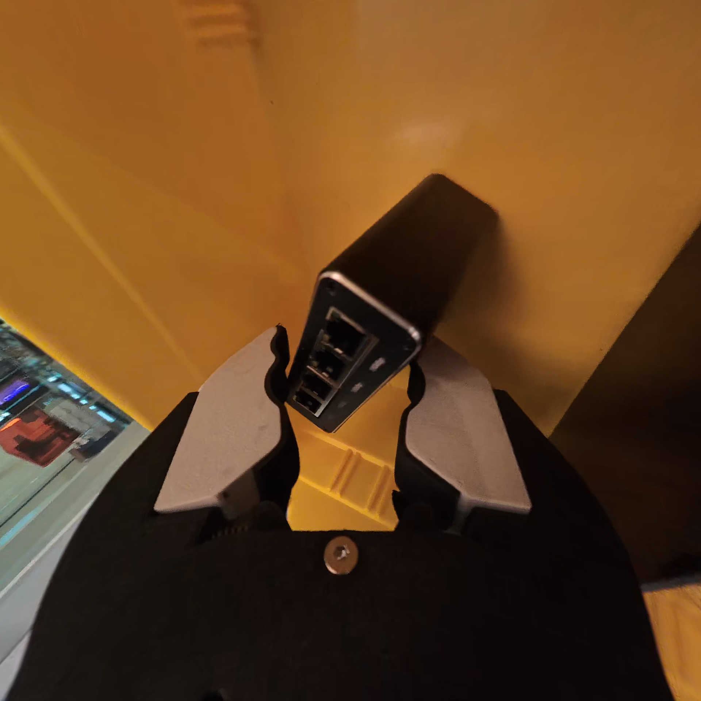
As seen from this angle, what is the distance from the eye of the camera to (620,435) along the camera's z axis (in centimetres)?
8.3

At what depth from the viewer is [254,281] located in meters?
0.127

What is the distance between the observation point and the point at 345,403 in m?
0.102

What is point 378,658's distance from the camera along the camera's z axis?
4.0 cm

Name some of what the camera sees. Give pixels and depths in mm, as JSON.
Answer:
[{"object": "black switch", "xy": [402, 288], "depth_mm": 67}, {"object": "dark divider panel", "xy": [644, 379], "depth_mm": 79}, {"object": "yellow bin", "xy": [159, 159], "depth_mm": 85}]

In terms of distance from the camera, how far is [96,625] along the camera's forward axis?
0.045 meters

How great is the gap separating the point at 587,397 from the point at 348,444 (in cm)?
11.7

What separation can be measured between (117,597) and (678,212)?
0.149 m

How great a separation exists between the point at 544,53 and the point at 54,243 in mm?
127

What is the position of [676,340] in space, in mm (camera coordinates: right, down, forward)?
(78, -2, 71)

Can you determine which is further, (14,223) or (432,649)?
(14,223)

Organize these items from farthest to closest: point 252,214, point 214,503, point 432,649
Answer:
1. point 252,214
2. point 214,503
3. point 432,649

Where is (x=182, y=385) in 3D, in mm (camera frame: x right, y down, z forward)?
(-64, 13, 112)

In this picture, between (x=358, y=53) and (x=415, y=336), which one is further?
(x=358, y=53)

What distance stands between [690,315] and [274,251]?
0.133 metres

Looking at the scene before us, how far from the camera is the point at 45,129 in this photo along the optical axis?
0.214ft

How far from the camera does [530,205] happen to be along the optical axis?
92 mm

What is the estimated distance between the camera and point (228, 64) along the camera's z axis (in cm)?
9.2
